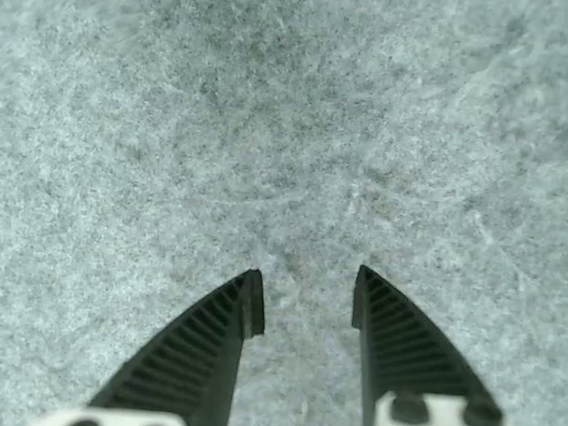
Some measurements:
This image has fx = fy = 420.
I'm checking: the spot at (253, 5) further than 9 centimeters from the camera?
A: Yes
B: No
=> A: Yes
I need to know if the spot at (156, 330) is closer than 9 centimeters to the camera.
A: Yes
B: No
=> B: No
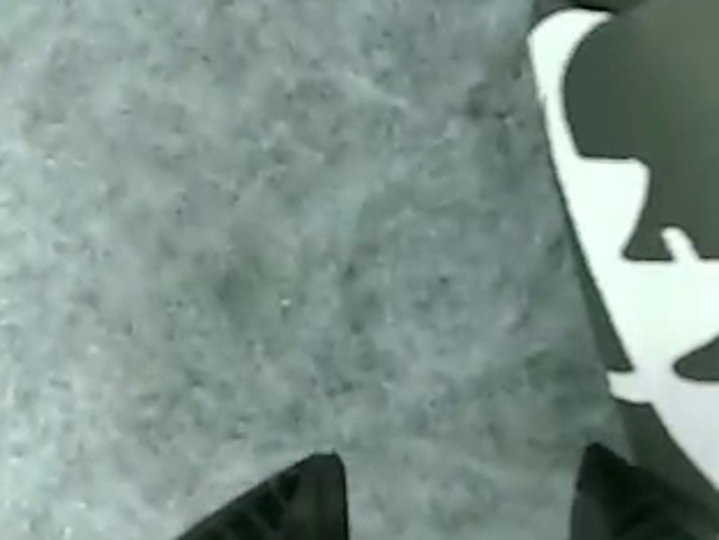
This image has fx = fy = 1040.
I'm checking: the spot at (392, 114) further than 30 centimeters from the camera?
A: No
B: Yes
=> A: No
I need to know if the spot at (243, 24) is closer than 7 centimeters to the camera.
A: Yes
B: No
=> B: No
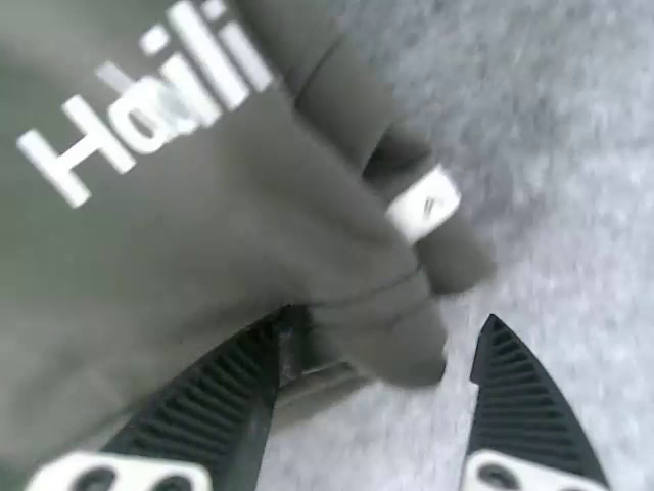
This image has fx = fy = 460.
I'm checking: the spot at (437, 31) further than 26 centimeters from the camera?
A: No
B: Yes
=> A: No
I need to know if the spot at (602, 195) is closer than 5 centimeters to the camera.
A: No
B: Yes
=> A: No
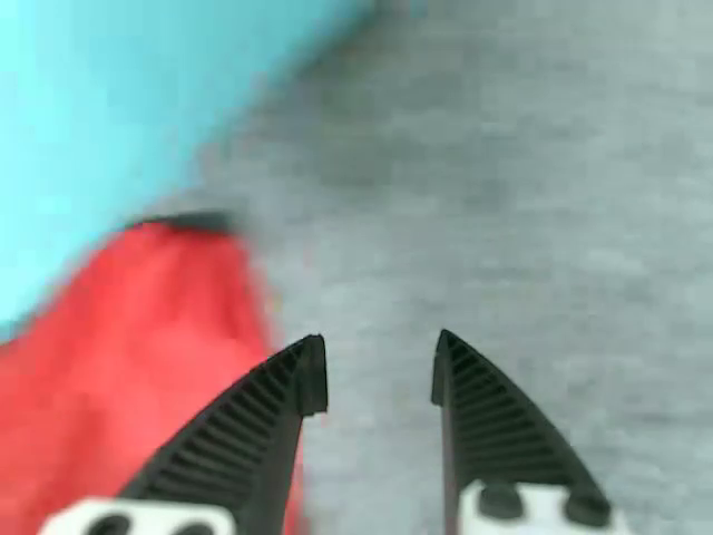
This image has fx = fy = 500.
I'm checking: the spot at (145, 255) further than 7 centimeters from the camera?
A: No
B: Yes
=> B: Yes
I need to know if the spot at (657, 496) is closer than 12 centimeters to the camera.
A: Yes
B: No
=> B: No
